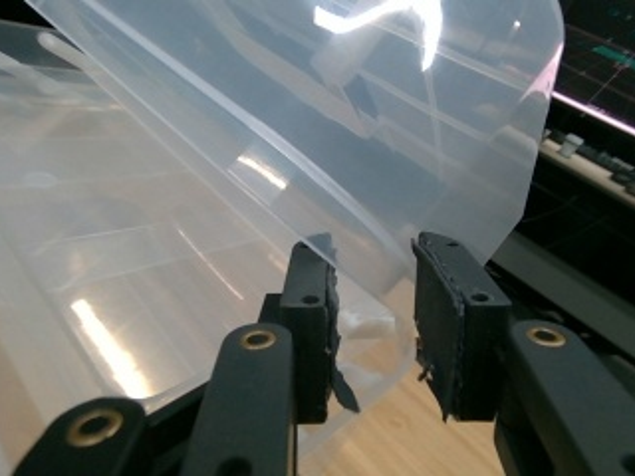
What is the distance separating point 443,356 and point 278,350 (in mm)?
33

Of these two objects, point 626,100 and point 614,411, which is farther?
point 626,100

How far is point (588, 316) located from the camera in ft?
4.847

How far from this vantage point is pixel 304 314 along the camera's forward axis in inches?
2.97

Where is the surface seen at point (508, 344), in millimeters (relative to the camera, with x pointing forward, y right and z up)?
(69, 31, -17)

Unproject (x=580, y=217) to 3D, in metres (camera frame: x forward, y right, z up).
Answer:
(1.651, 1.042, 0.083)

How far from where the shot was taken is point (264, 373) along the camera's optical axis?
0.062 m

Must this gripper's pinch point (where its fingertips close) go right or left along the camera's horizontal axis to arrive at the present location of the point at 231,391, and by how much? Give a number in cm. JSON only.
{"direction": "left", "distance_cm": 2.6}

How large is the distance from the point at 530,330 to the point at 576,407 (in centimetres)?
1.8

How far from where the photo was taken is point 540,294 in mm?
1684

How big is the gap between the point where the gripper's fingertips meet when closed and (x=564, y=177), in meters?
1.014

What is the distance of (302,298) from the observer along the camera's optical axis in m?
0.079

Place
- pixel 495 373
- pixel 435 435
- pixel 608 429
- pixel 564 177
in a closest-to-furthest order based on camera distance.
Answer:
pixel 608 429, pixel 495 373, pixel 435 435, pixel 564 177

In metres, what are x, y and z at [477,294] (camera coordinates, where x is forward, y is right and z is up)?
(0.076, 0.029, -0.010)

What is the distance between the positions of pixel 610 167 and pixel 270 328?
4.710 ft

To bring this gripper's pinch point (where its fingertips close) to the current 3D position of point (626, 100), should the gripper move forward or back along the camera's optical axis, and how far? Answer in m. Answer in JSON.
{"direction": "forward", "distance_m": 1.193}

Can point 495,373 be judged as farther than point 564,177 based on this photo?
No

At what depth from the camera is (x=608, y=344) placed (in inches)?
59.31

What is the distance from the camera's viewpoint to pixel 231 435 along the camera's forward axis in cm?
5.1

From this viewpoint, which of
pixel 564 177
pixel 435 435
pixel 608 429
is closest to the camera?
pixel 608 429

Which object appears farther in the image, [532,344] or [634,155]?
[634,155]

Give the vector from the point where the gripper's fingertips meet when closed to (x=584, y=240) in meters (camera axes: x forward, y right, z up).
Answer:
(1.554, 1.054, -0.005)

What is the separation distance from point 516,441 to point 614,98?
5.333 feet

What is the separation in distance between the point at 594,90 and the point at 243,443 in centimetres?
166.6

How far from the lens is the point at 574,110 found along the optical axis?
140.4 cm

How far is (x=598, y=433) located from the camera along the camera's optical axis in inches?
1.93
